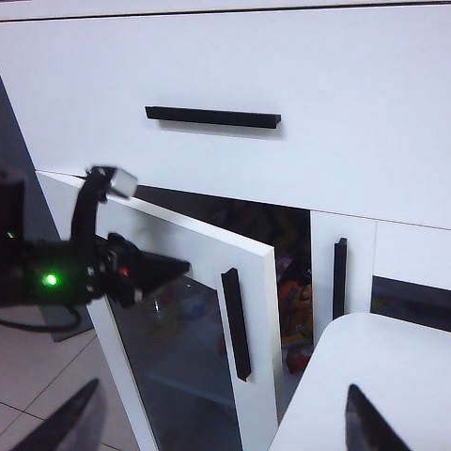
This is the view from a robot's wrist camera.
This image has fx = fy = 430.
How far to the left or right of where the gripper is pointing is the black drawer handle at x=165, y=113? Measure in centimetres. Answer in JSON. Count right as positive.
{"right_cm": -9.9}
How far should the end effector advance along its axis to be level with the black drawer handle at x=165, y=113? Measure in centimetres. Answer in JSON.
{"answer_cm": 36.9}
